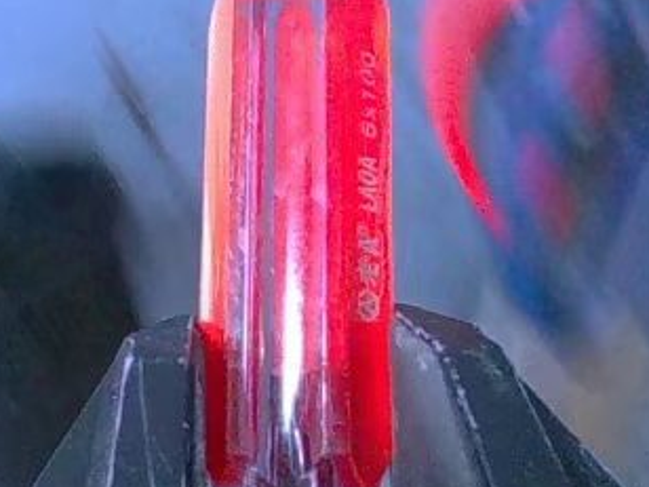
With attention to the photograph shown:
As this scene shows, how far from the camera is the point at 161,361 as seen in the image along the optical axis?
8.4cm

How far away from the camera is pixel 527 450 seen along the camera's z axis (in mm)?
74

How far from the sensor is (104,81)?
23.2 centimetres

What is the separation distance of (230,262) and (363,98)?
0.081ft

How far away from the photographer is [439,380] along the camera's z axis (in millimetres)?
85

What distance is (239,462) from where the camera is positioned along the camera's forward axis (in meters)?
0.090

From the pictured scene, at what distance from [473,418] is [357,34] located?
4.8 centimetres

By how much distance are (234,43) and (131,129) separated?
0.143 metres

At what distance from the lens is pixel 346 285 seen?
0.306 feet

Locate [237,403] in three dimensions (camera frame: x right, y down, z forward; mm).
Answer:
(-10, 18, 91)

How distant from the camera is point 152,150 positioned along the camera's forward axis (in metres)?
0.238

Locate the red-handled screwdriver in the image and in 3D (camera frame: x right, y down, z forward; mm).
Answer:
(300, 243), at (-3, 0, 93)

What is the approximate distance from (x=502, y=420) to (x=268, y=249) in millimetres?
31

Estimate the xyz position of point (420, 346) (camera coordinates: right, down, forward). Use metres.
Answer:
(0.010, 0.011, 0.092)

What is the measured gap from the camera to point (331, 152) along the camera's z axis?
0.096 meters
